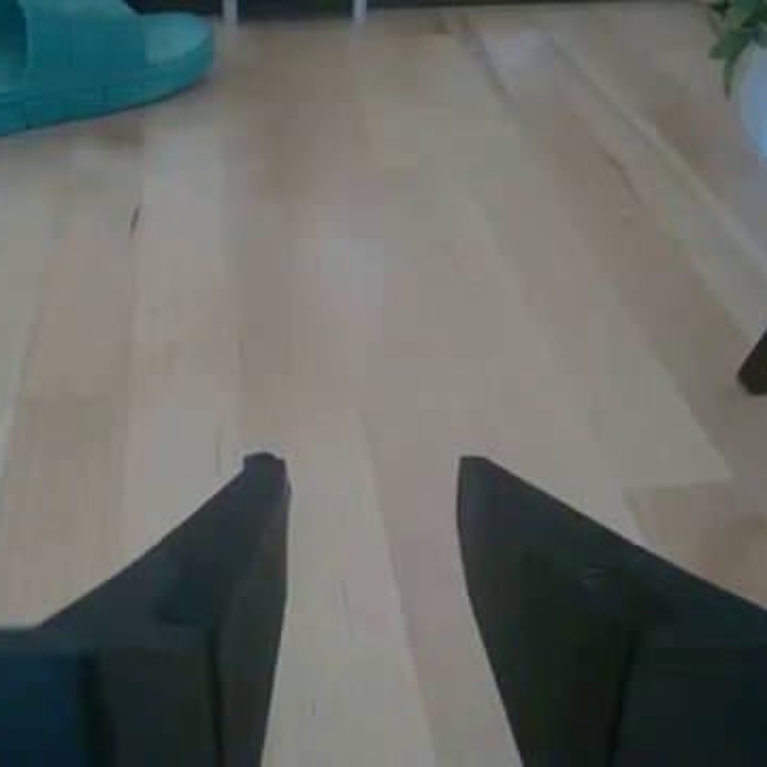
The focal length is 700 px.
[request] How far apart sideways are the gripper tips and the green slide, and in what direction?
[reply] Looks like 16.0 centimetres to the left.
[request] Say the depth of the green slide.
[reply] Depth: 42.8 centimetres.
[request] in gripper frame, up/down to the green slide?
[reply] Approximately 9.4 centimetres up.
